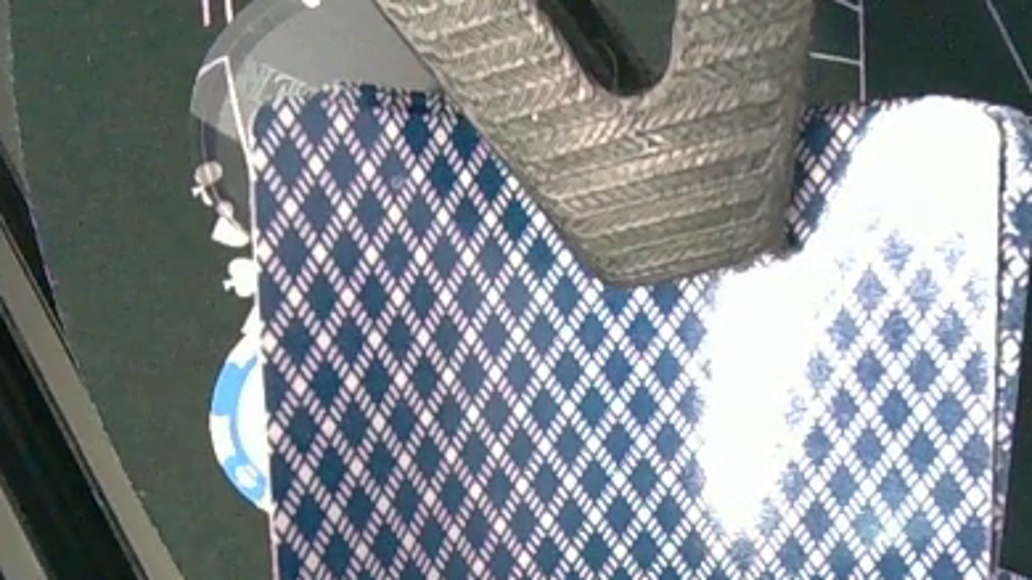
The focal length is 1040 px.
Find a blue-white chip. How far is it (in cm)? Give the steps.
Pixel: (234, 409)
Opposite edges: (233, 349), (242, 494)
Apparent size = sqrt((242 - 233)^2 + (494 - 349)^2) = 145 px
Real size ≈ 2.8 cm
Distance = focal length * real size / apparent size = 1040 * 2.8 / 145 = 20.1 cm
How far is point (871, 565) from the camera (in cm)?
7.9
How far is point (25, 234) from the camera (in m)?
0.244
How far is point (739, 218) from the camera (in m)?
0.077
